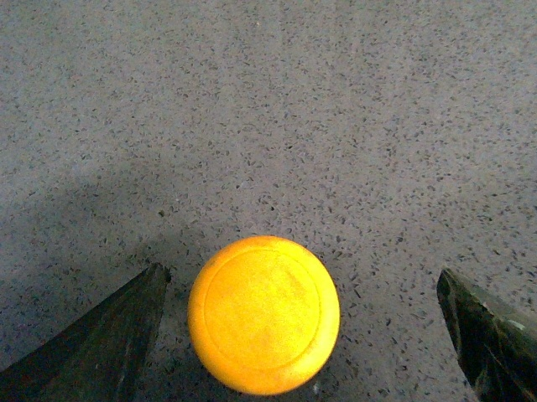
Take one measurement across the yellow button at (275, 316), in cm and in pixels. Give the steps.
Physical size ~ 3.6 cm
Edge pixels: (188, 316), (339, 316)
Size in the image = 339 - 188 = 151 px
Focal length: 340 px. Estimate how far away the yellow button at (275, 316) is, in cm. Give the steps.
Depth = focal length * physical size / size in the image = 340 * 3.6 / 151 = 8.1 cm
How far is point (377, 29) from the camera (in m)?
0.237
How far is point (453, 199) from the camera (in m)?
0.167
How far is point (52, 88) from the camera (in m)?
0.225
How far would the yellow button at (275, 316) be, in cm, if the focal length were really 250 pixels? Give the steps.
Depth = focal length * physical size / size in the image = 250 * 3.6 / 151 = 6.0 cm
